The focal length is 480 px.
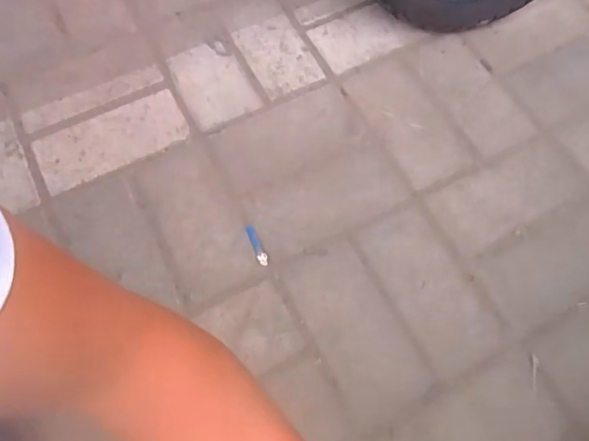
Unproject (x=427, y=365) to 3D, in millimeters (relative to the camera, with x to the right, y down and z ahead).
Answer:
(141, 154, 501)

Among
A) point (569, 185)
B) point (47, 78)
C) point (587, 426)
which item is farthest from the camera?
point (47, 78)

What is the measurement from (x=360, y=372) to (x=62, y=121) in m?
0.485

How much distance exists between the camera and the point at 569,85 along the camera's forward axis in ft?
2.036

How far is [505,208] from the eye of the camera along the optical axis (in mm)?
568

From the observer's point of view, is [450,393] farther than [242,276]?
No

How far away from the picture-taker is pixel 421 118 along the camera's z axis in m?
0.616

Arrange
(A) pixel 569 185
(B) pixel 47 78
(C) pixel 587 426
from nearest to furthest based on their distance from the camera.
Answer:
(C) pixel 587 426 < (A) pixel 569 185 < (B) pixel 47 78

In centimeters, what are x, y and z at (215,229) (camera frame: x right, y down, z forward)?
(-9.2, 1.1, 56.0)

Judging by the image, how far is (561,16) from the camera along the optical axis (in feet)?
2.172

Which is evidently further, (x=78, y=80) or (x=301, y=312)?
(x=78, y=80)

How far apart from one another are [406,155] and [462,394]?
0.938ft

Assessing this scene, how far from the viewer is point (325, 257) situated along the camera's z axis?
55.0cm

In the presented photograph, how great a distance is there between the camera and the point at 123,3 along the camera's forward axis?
2.311 ft

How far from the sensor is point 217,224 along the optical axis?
0.563m

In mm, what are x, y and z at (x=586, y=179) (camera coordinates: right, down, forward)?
(355, -50, 571)

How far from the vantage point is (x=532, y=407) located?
1.567 feet

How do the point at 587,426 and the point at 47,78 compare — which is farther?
the point at 47,78

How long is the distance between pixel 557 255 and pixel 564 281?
0.031 m

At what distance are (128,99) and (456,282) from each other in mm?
478

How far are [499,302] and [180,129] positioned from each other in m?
0.442

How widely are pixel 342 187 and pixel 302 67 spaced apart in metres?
0.194

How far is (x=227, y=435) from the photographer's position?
0.276 metres
